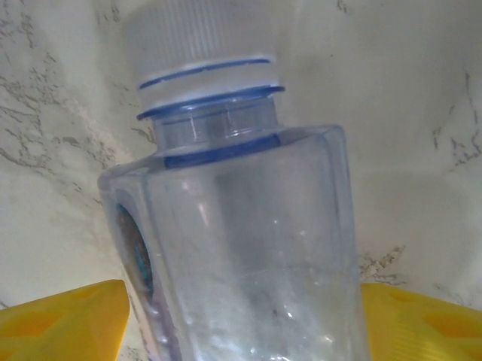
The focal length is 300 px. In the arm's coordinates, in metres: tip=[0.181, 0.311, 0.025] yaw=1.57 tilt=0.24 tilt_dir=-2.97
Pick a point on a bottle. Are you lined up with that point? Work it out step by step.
Bottle: pixel (231, 221)
Spot straight below the gripper: (242, 297)
Offset right in the picture ~ -0.002 m
Offset up in the picture ~ 0.028 m
Picture right, in the arm's axes = (cos(yaw), sin(yaw)) = (cos(1.57), sin(1.57)) = (0.001, 1.000)
Picture up, in the arm's axes = (-sin(yaw), cos(yaw)) = (-1.000, 0.001)
Move = offset right * picture right + offset up * picture up = -0.002 * (0.001, 1.000) + 0.028 * (-1.000, 0.001) = (-0.028, -0.002) m
Goal = tip + move = (0.181, 0.311) + (-0.028, -0.002) = (0.153, 0.309) m
Distance to move = sqrt((-0.028)**2 + (-0.002)**2) = 0.028 m
Lined up (within 0.02 m)? 0.028 >= 0.02, so no
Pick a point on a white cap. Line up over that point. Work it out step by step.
White cap: pixel (193, 49)
Spot straight below the gripper: (242, 297)
Offset right in the picture ~ -0.015 m
Offset up in the picture ~ 0.075 m
Picture right, in the arm's axes = (cos(yaw), sin(yaw)) = (cos(1.57), sin(1.57)) = (0.001, 1.000)
Picture up, in the arm's axes = (-sin(yaw), cos(yaw)) = (-1.000, 0.001)
Move = offset right * picture right + offset up * picture up = -0.015 * (0.001, 1.000) + 0.075 * (-1.000, 0.001) = (-0.075, -0.015) m
Goal = tip + move = (0.181, 0.311) + (-0.075, -0.015) = (0.106, 0.296) m
Distance to move = sqrt((-0.075)**2 + (-0.015)**2) = 0.076 m
Lined up already (within 0.02 m)? 0.076 >= 0.02, so no
